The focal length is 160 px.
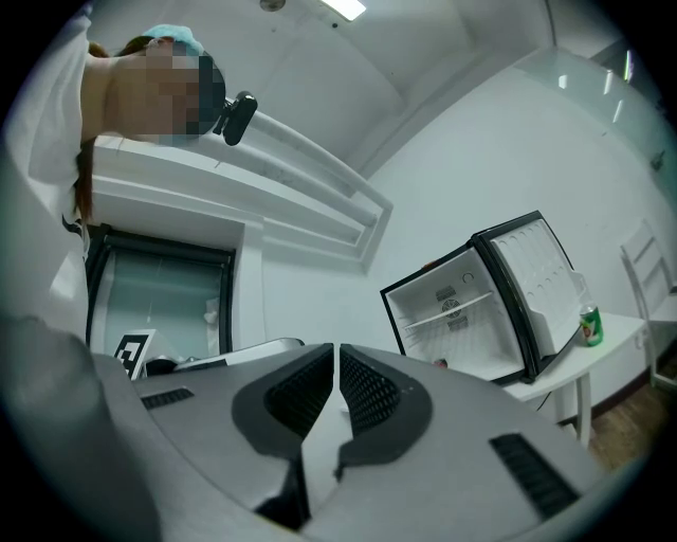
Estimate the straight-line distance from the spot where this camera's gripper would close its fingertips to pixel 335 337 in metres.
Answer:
0.916

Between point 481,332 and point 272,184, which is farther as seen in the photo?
point 272,184

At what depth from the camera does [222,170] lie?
2.558 feet

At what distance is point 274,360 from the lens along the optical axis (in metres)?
0.076

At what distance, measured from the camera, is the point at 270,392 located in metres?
0.052

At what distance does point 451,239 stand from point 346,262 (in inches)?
33.10

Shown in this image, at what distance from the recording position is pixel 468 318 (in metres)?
0.561

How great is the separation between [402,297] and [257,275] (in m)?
0.714

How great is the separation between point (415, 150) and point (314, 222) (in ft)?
3.912

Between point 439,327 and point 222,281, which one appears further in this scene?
point 222,281

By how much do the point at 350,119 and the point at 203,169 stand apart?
1570 mm

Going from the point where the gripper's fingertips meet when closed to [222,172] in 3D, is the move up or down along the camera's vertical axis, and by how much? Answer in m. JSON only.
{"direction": "up", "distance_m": 0.648}

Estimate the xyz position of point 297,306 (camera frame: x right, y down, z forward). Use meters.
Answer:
(-0.236, 0.224, 0.885)

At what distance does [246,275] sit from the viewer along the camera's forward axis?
2.347ft

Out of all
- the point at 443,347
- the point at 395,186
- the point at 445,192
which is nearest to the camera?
the point at 443,347

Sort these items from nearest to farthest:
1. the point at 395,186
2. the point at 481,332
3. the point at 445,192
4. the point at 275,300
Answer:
the point at 481,332 < the point at 275,300 < the point at 445,192 < the point at 395,186

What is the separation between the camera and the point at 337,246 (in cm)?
143.6

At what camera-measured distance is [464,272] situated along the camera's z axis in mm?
593

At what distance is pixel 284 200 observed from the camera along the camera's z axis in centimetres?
105.4

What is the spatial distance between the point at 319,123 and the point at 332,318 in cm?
189.7

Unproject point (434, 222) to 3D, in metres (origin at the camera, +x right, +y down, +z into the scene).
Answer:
(0.692, -0.324, 1.034)

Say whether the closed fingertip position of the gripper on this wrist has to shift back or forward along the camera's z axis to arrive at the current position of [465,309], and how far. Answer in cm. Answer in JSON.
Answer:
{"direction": "forward", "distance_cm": 46.6}

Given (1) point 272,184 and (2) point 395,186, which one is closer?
(1) point 272,184

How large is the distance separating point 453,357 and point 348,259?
107.5cm

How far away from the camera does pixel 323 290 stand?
106.8 centimetres

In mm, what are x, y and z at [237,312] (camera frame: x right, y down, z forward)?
(-469, 210, 652)

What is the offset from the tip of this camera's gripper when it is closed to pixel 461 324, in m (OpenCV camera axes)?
(0.545, 0.197, 0.469)
